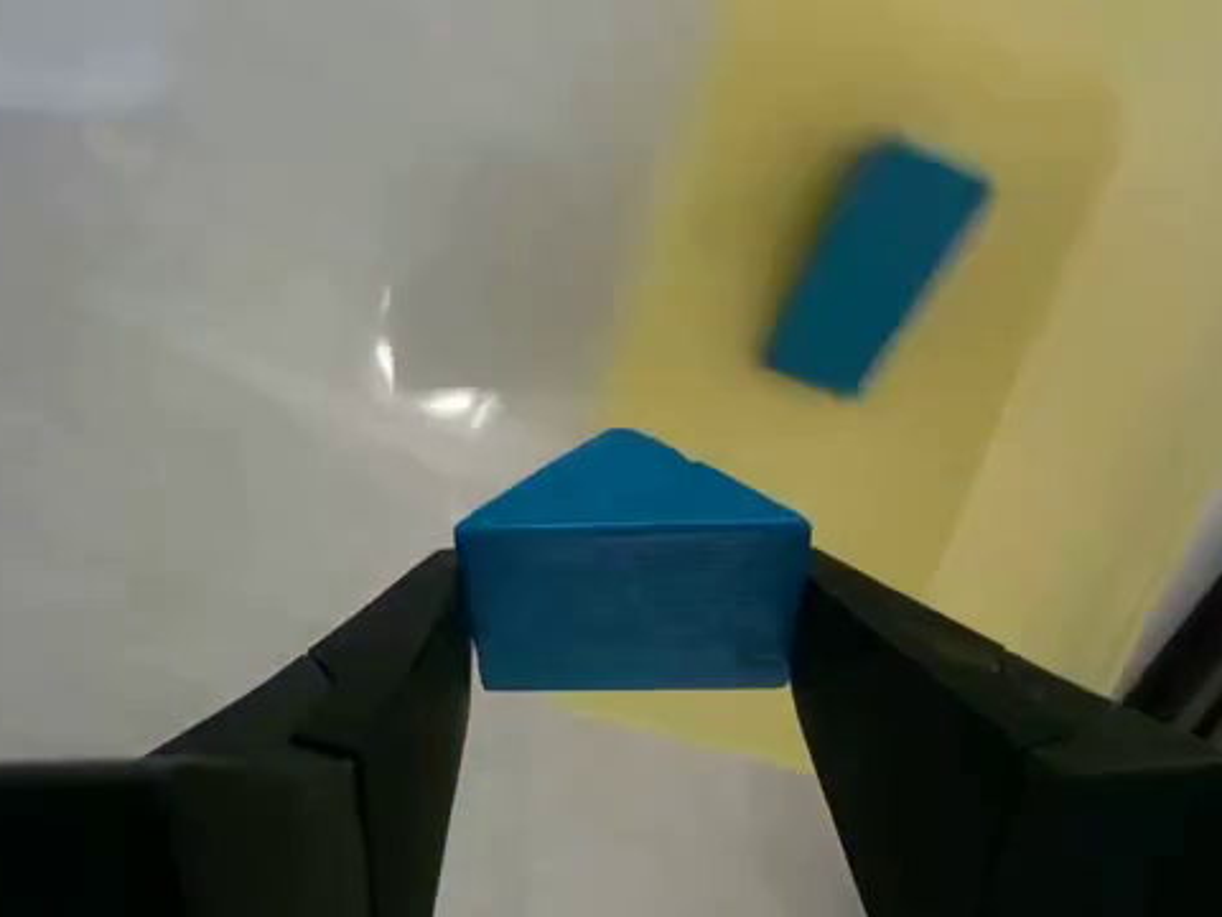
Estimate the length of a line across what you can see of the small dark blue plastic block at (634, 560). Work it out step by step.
Actual size ≈ 4.1 cm
Edge pixels: (462, 560), (808, 560)
Size in the image = 808 - 462 = 346 px
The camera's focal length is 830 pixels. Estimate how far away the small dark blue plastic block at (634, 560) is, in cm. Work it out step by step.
Depth = focal length · actual size / size in the image = 830 · 4.1 / 346 = 9.8 cm
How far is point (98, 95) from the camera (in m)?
0.210
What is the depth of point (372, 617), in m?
0.086
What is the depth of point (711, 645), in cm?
10.4
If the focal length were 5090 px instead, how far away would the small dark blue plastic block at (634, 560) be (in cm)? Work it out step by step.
Depth = focal length · actual size / size in the image = 5090 · 4.1 / 346 = 60.3 cm
